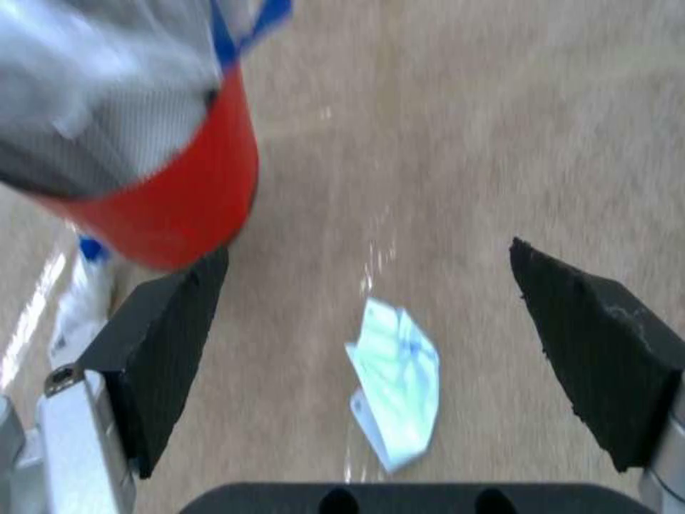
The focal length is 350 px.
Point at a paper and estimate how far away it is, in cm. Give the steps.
Location: (395, 385)
Edge pixels: (361, 390), (439, 366)
Size in pixels = sqrt((439 - 361)^2 + (390 - 366)^2) = 82 px
True size ≈ 7.5 cm
Distance from the camera = focal length * true size / size in pixels = 350 * 7.5 / 82 = 32.0 cm
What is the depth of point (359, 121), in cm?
51.4
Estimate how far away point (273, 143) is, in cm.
54.9
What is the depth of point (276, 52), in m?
0.649
